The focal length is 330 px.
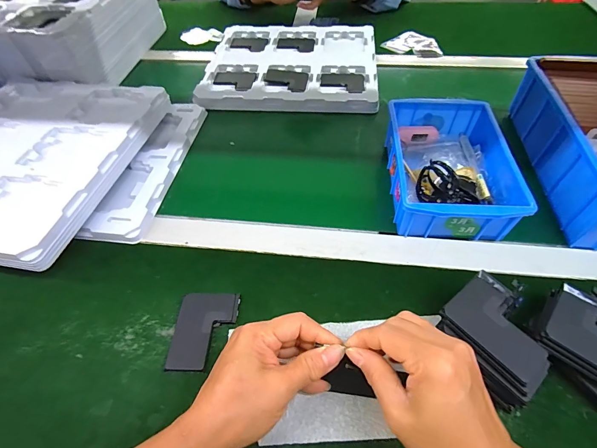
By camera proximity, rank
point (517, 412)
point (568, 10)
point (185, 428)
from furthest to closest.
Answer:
point (568, 10), point (517, 412), point (185, 428)

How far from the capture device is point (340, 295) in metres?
0.34

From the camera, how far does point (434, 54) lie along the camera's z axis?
648mm

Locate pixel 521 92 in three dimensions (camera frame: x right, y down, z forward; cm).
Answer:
(33.7, -19.8, 49.3)

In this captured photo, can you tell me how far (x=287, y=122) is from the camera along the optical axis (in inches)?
20.73

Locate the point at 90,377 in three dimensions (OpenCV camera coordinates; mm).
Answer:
(-191, 141, 300)

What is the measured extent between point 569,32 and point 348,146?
23.54 inches

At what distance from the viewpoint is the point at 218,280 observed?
1.182 ft

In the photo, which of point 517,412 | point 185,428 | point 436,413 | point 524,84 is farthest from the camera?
point 524,84

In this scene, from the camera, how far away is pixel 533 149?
1.478 ft

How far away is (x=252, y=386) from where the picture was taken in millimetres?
218

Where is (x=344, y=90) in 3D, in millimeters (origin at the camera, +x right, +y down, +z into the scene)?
(79, -232, 565)

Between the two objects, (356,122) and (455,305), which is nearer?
(455,305)

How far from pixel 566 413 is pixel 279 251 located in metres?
0.29

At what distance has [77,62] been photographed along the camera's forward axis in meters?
0.54

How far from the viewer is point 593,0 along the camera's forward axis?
772mm

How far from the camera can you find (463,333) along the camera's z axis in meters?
0.28

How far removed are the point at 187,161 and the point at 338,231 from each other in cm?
25.2

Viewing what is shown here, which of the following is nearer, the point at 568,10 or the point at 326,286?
the point at 326,286

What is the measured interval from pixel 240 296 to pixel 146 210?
17.1 cm

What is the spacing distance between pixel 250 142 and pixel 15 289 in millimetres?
341

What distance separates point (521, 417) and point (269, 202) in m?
0.37

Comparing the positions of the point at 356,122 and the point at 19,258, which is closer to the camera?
the point at 19,258
